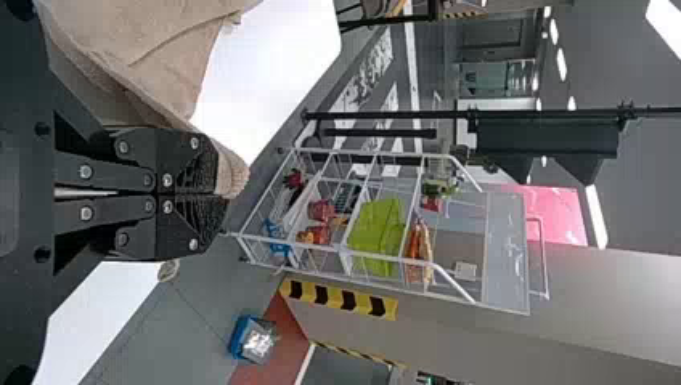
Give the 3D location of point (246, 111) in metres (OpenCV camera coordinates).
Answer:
(-0.189, -0.152, 0.663)

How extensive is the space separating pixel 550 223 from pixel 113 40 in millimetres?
2772

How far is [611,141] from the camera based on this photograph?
1842mm

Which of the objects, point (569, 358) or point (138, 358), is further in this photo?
point (569, 358)

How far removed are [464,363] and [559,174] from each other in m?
5.245

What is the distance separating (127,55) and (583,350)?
2196mm

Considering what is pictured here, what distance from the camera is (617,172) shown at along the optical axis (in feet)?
15.706

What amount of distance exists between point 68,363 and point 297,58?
697mm

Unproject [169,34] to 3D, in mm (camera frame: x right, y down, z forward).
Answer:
(-245, -218, 480)

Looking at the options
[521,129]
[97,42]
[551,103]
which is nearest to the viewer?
[97,42]

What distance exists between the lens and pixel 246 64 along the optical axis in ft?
2.148

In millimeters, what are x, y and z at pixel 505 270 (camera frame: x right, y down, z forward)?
(744, 371, 1622)

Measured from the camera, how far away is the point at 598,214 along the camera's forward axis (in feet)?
16.593

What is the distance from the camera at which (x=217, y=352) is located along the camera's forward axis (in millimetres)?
1829

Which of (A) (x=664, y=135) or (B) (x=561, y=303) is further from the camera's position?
(A) (x=664, y=135)

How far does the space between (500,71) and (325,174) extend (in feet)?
33.868

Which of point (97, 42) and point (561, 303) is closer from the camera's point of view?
point (97, 42)

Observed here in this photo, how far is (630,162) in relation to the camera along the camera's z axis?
452.0 cm

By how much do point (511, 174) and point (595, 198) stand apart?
4179 mm

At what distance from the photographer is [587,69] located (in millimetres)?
6250

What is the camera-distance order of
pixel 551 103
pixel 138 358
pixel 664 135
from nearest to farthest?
1. pixel 138 358
2. pixel 664 135
3. pixel 551 103

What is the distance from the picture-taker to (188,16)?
0.507 metres

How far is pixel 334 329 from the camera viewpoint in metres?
2.508
